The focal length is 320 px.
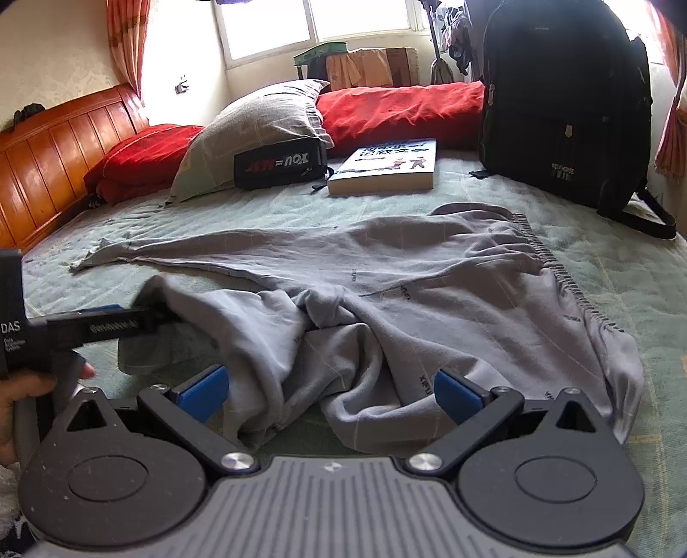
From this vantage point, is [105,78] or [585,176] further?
[105,78]

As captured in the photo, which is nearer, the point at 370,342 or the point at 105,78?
the point at 370,342

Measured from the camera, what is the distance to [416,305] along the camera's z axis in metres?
0.254

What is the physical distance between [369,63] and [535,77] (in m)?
1.384

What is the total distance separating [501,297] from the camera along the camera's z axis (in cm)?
23.9

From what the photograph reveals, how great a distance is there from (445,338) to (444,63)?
1.927 m

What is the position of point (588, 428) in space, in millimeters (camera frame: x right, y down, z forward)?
(68, 36, 60)

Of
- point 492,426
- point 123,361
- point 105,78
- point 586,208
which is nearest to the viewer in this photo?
point 492,426

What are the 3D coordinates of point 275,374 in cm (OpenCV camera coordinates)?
(-3.0, 4.2, 16.2)

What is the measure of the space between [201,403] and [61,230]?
138.0cm

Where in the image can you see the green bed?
(623, 275)

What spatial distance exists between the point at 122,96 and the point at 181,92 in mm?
636

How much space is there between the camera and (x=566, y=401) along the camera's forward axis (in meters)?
0.070

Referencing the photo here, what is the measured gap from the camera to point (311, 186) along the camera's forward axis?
0.583 metres

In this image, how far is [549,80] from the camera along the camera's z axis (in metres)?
0.350

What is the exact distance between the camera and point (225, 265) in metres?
0.350

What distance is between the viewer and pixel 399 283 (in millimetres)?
271

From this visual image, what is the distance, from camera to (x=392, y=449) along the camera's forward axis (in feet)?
0.517
